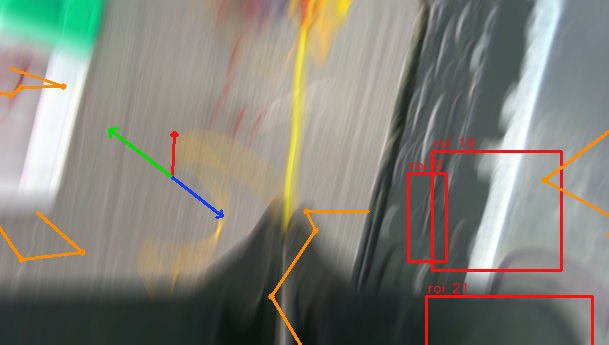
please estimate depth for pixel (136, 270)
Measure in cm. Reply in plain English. Estimated at 37.5 cm.
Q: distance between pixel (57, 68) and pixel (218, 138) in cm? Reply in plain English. Just about 13.3 cm.
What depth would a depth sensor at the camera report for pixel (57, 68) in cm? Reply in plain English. 29.7 cm, roughly.
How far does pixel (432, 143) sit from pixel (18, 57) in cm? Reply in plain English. Looks like 36.5 cm.
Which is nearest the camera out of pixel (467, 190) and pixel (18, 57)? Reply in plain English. Pixel (18, 57) is closer to the camera.
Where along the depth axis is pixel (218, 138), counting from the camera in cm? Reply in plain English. 37.0 cm.
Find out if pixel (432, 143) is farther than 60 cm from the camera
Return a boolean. false
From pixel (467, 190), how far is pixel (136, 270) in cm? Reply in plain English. Around 32.1 cm, point to point.
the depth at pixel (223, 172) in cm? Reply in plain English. Somewhere near 37.5 cm.
